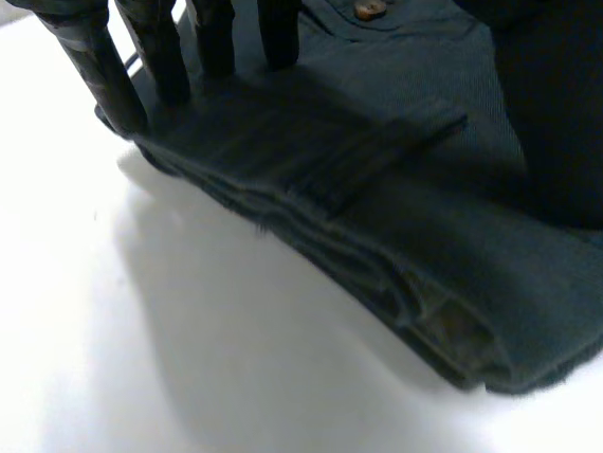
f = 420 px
Depth of pixel 180,379 from the viewer?
A: 12.6 cm
B: 23.4 cm
C: 6.9 cm
Answer: B: 23.4 cm
Say the depth of pixel 34,55.
A: 21.8 cm
B: 45.5 cm
Answer: B: 45.5 cm
Measure the straight-line distance from pixel 34,55 to pixel 172,404.
A: 43.5 cm
B: 11.1 cm
C: 21.9 cm
D: 86.2 cm
Answer: A: 43.5 cm
